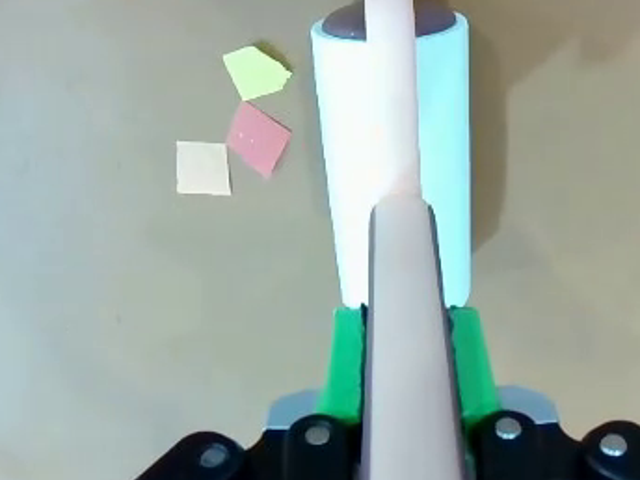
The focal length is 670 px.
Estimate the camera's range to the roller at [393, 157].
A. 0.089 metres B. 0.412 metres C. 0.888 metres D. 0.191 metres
D
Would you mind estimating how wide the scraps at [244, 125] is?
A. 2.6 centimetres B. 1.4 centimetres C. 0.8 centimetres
A
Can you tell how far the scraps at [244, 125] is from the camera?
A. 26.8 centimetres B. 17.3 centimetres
A
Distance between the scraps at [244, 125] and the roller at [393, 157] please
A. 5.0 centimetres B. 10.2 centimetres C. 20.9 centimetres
B
